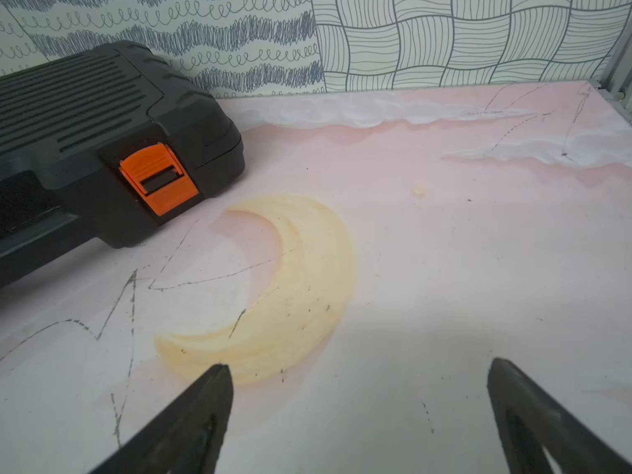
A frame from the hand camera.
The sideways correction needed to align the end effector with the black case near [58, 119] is 0.24 metres to the left.
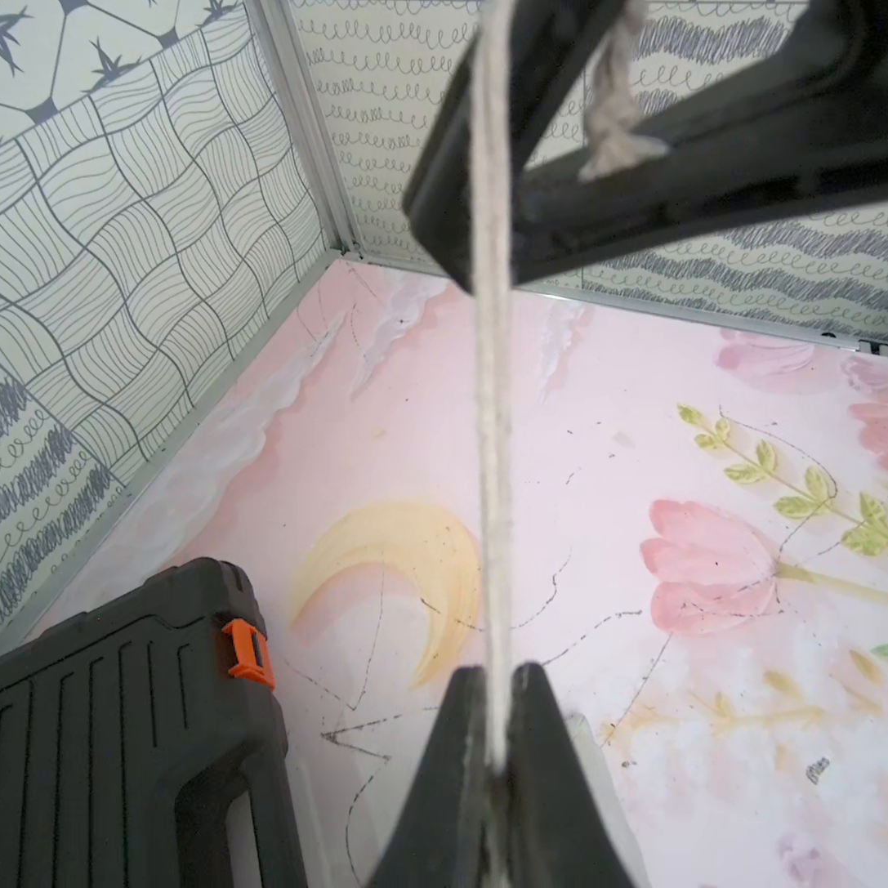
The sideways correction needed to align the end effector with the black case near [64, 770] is 0.24 metres to the left.
